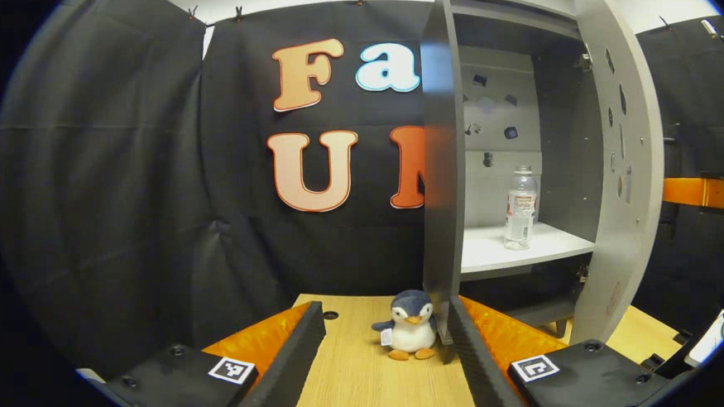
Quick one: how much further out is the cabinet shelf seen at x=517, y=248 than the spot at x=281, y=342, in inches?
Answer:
15.4 in.
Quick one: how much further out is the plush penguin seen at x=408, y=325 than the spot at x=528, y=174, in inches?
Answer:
3.9 in.
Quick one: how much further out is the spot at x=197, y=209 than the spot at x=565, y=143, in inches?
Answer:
11.9 in.
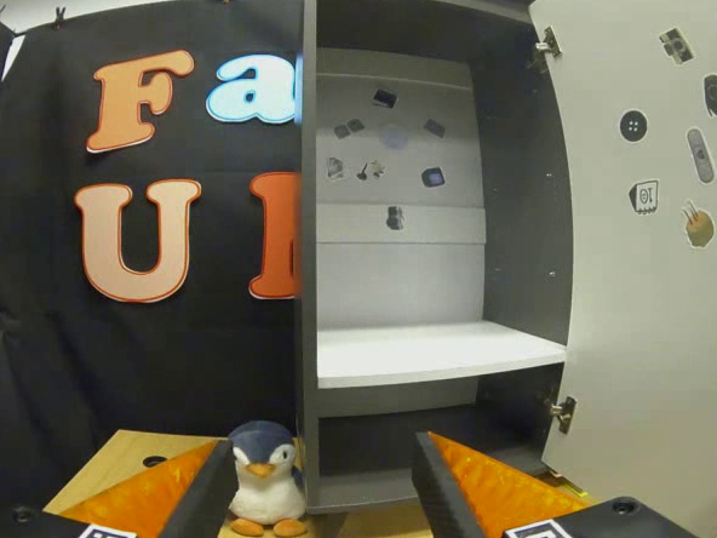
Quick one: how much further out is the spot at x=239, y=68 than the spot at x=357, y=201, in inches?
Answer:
5.4 in.
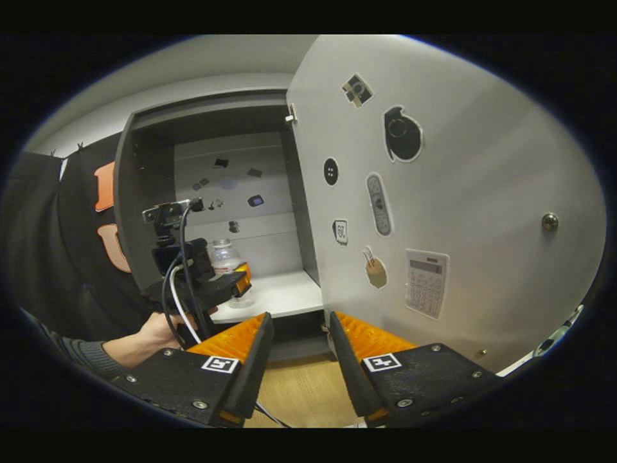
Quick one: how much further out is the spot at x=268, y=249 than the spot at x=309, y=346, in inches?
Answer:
8.2 in.
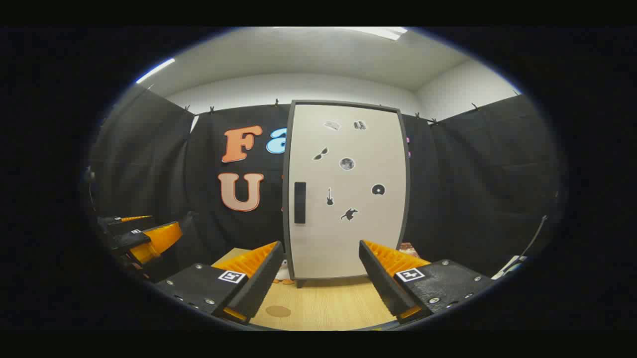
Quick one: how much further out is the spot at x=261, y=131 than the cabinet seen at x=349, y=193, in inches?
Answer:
19.2 in.
